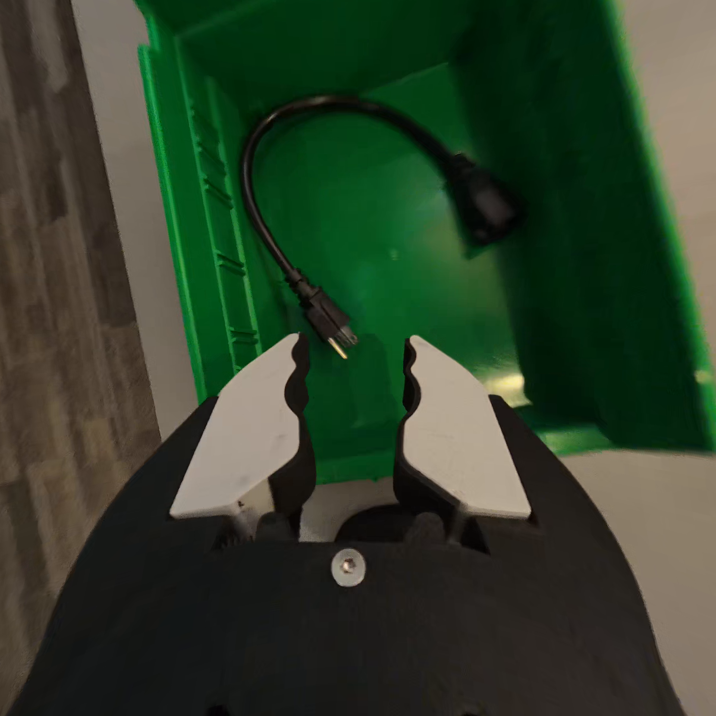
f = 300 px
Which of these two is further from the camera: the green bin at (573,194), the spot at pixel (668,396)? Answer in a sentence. Between the spot at pixel (668,396) and the green bin at (573,194), the one that lies farther from the camera is the green bin at (573,194).
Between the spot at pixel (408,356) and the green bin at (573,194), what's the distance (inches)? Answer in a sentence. The spot at pixel (408,356) and the green bin at (573,194) are 5.1in apart.
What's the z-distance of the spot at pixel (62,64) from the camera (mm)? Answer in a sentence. The z-distance from the camera to the spot at pixel (62,64) is 1194mm.
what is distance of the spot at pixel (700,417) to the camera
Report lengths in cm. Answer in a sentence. From the lens, the spot at pixel (700,417) is about 11.4cm away.
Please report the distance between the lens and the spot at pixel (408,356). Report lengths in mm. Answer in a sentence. The camera sees the spot at pixel (408,356) at a depth of 117mm.
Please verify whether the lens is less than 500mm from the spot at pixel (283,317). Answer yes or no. yes
